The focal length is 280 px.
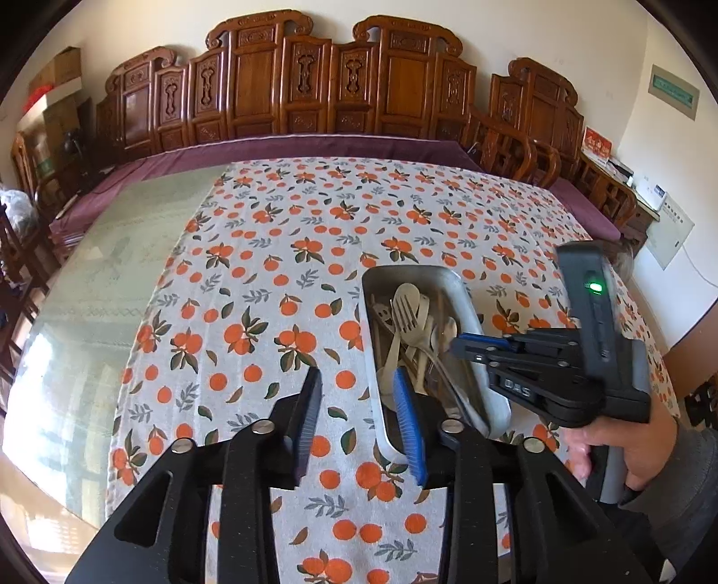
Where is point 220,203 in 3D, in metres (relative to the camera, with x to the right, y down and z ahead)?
(-0.276, -0.204, 0.477)

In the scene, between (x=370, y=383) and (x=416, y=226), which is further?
(x=416, y=226)

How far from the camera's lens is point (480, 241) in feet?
1.51

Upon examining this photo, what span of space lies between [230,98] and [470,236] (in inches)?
49.65

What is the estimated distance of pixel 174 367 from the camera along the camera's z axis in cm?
26.8

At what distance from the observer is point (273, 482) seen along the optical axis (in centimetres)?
7.1

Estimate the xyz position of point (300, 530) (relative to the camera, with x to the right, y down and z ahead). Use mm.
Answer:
(-52, 202, 184)

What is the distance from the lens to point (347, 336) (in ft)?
1.04

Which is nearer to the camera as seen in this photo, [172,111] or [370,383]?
[370,383]

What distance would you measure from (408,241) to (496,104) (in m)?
1.26

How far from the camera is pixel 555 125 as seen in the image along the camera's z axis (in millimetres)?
1024

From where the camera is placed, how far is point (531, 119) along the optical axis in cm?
102.8

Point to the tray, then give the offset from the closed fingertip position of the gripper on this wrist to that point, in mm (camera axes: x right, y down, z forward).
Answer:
(494, 407), offset (137, 67, 111)

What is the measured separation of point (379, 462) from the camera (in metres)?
0.23

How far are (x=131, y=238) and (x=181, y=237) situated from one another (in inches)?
5.69

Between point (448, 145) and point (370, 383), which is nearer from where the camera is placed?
point (370, 383)

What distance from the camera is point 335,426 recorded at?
9.92 inches

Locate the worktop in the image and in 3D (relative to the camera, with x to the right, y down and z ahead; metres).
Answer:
(269,252), at (-0.134, -0.080, 0.395)

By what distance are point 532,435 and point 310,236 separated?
1.381 feet
